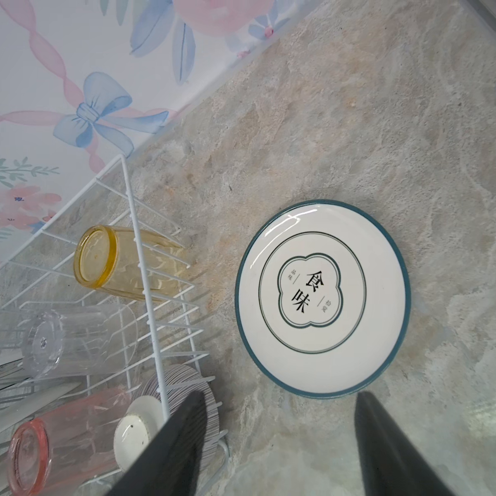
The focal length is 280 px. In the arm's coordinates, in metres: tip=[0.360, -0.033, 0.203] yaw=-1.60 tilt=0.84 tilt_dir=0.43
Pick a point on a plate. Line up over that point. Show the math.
Plate: at (323, 296)
Where the gripper would land: (364, 357)
Gap right in the image ~ -0.037 m
Gap up in the image ~ 0.053 m
Image right, in the arm's axes = (cos(yaw), sin(yaw)) = (cos(-1.60), sin(-1.60)) = (-0.029, -1.000)
Image up, in the arm's axes = (-sin(yaw), cos(yaw)) = (1.000, -0.029)
Move = gap right * image right + gap up * image up = -0.037 * (-0.029, -1.000) + 0.053 * (1.000, -0.029) = (0.054, 0.035) m
Goal = tip + move = (0.360, -0.033) + (0.054, 0.035) = (0.414, 0.002) m
Length of the move = sqrt(0.054**2 + 0.035**2) = 0.064 m
Lined up to begin with (within 0.02 m)? 0.064 >= 0.02, so no
